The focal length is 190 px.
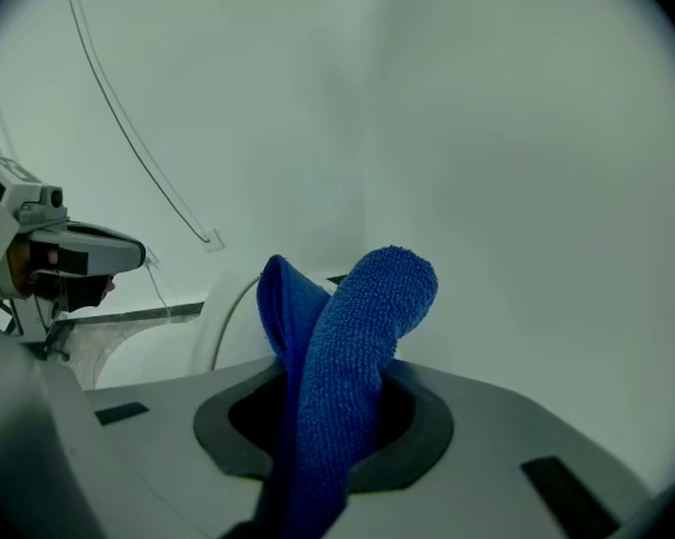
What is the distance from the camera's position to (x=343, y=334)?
0.232 feet

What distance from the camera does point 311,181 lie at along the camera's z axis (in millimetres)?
584

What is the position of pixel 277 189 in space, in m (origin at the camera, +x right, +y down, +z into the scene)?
(-0.199, -0.265, 0.577)

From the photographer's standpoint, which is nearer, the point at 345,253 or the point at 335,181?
the point at 335,181

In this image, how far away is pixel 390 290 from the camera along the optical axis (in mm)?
82

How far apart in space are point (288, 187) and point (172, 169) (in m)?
0.40

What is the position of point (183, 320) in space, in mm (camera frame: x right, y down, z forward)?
(-853, 294, 852)

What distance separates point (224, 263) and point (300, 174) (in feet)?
1.59

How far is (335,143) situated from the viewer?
0.52 meters

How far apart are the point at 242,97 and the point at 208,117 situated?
0.11m

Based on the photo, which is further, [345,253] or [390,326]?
[345,253]

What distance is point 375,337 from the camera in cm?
7.1

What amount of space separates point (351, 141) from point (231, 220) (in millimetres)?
496

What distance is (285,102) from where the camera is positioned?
410 millimetres

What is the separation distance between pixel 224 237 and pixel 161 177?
0.31 metres

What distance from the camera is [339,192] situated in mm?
630

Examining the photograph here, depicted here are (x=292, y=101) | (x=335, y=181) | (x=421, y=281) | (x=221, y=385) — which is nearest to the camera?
(x=221, y=385)

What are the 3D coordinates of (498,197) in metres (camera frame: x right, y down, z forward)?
(0.197, -0.086, 0.182)

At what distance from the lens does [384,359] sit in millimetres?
69

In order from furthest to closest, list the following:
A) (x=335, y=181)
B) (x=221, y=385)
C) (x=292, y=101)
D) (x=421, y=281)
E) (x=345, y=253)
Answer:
(x=345, y=253) > (x=335, y=181) > (x=292, y=101) > (x=421, y=281) > (x=221, y=385)

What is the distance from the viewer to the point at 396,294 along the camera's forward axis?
82 mm

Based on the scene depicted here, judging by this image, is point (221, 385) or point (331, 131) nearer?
point (221, 385)

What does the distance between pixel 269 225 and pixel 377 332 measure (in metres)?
0.67
